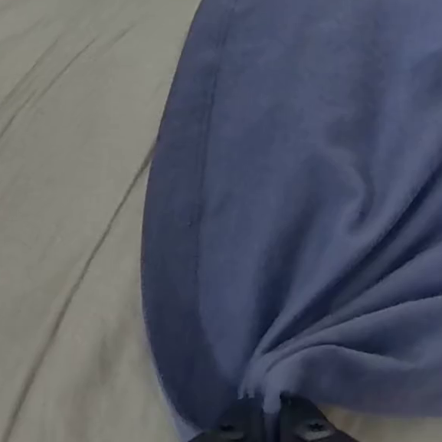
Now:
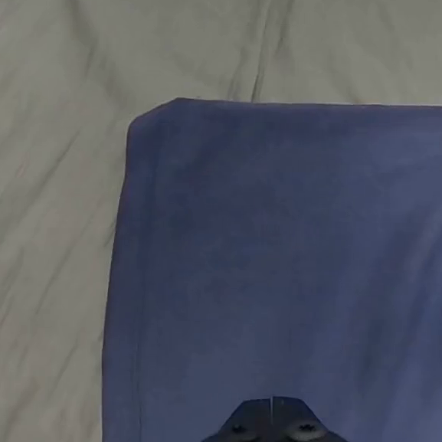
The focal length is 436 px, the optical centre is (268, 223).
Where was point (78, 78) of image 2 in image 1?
out of view
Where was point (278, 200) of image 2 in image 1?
out of view
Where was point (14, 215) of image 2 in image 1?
out of view
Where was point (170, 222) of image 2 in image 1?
out of view
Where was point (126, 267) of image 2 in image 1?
out of view
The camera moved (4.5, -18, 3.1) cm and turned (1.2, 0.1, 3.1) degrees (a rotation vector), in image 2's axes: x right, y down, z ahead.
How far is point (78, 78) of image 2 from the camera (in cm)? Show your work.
Match in image 1: out of view, so can't triangulate
Depth by eye ≈ 27.5 cm
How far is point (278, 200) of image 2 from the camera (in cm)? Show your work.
Match in image 1: out of view, so can't triangulate
Depth by eye ≈ 22.9 cm
